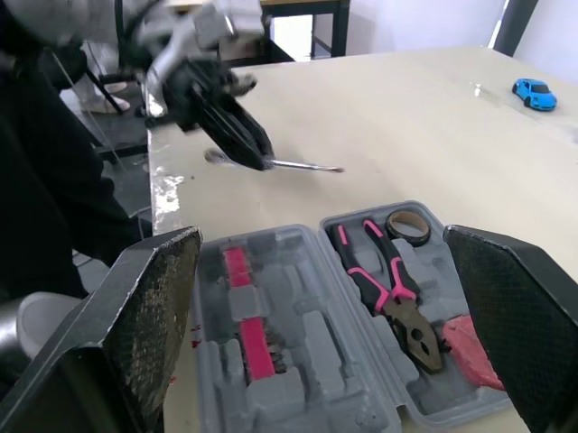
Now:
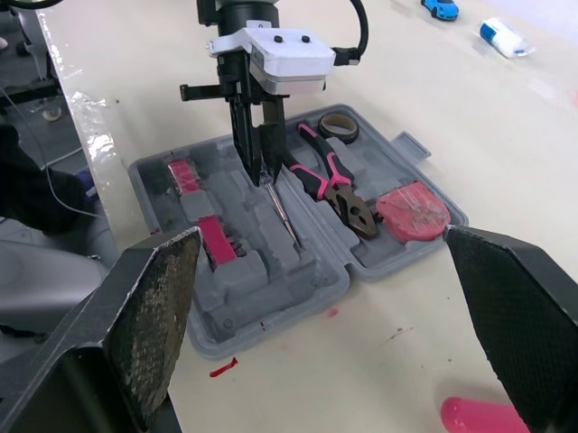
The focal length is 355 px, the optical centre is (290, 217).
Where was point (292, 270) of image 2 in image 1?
[334, 399]
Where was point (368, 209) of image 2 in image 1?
[433, 334]
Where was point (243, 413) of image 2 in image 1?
out of view
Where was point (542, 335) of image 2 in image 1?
on the gripper
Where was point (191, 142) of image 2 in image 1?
[252, 226]
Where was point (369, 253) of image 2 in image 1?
[431, 391]
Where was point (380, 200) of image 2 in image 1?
[449, 325]
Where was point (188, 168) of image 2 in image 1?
[243, 258]
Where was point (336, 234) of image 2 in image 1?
[391, 361]
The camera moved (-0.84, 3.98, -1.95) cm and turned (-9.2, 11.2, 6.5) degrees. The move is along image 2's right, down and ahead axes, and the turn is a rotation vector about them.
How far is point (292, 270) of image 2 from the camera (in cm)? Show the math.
Same point in image 1: (334, 399)
Lens distortion: small
Corrected for the turn = (334, 399) rotated by (9.2, -11.2, -6.5) degrees = (280, 329)
Disparity in y = 329 - 270 = 59 px
Pixels from centre = 329 - 217 = 112 px
Depth = (focal length * move down - pixels from centre * move ahead) / disparity = (355 * 3.98 - 112 * (-1.95)) / 59 = (1412.9 - (-218.4)) / 59 = 1631.3 / 59 = 27.6 cm
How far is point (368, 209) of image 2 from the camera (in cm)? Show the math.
Same point in image 1: (433, 334)
Lens distortion: small
Corrected for the turn = (433, 334) rotated by (9.2, -11.2, -6.5) degrees = (362, 257)
Disparity in y = 257 - 209 = 48 px
Pixels from centre = 257 - 217 = 40 px
Depth = (focal length * move down - pixels from centre * move ahead) / disparity = (355 * 3.98 - 40 * (-1.95)) / 48 = (1412.9 - (-78)) / 48 = 1490.9 / 48 = 31.1 cm
